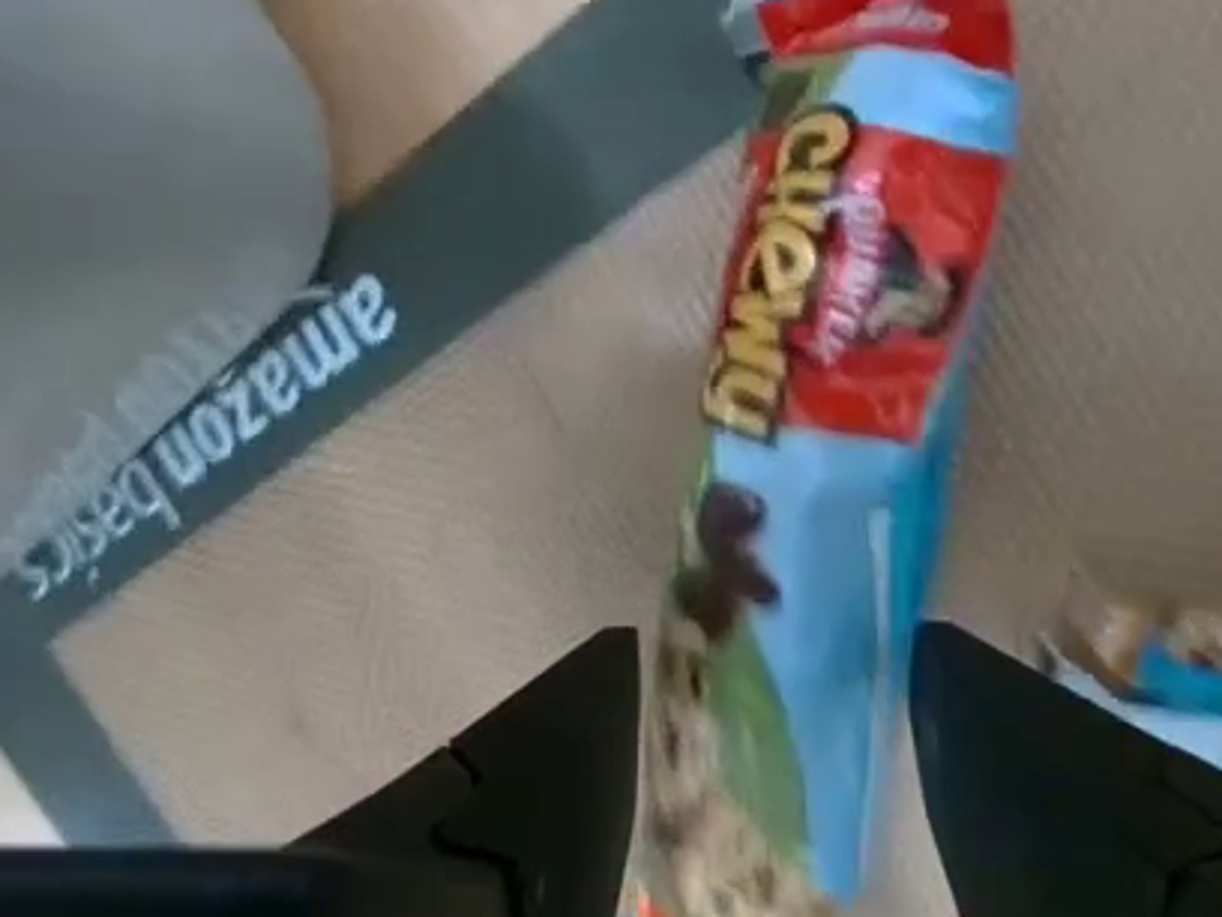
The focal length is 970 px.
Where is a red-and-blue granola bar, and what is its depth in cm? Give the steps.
Position in the image: (813, 525)
Endpoints: (701, 478), (945, 504)
Span in the image = sqrt((945 - 701)^2 + (504 - 478)^2) = 245 px
Physical span: about 2.8 cm
Depth = focal length * physical span / span in the image = 970 * 2.8 / 245 = 11.1 cm
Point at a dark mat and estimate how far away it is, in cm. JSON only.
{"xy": [181, 465], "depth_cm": 15.6}
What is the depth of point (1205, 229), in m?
0.112
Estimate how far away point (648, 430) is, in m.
0.135
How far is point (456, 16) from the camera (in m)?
0.130
